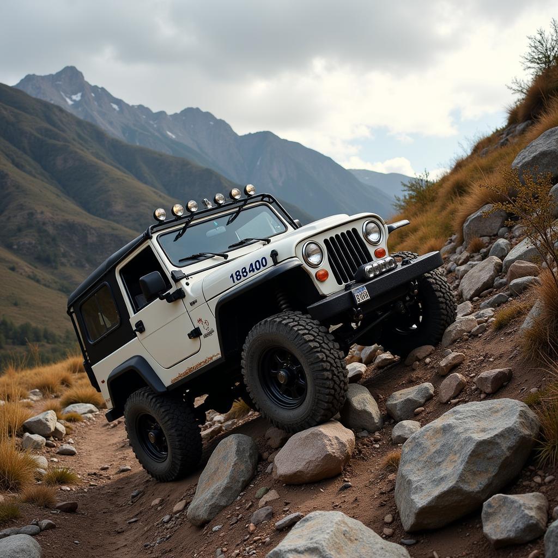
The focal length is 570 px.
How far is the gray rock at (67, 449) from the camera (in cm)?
883.6
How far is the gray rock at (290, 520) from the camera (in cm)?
380.9
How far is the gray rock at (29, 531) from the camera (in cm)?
544.1
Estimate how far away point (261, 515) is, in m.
4.141
